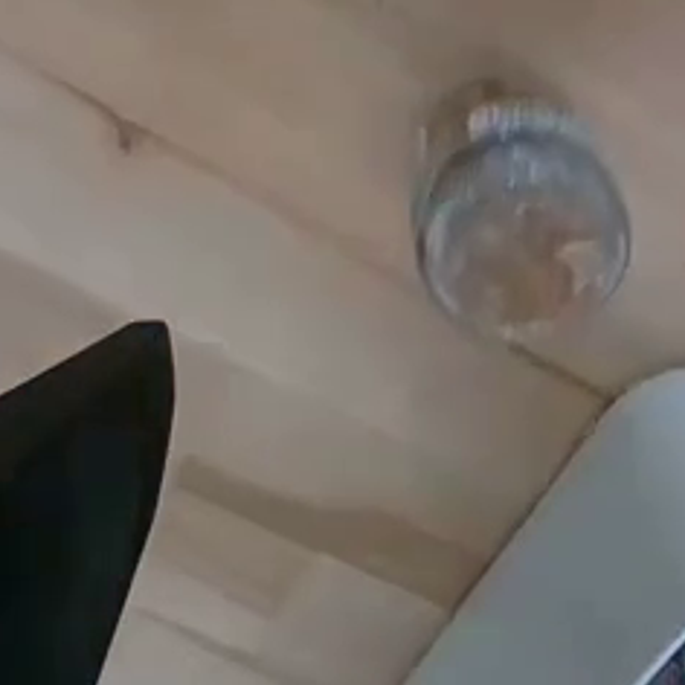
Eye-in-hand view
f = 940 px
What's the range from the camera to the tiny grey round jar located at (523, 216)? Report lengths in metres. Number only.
0.166
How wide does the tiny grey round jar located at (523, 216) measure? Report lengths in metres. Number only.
0.039
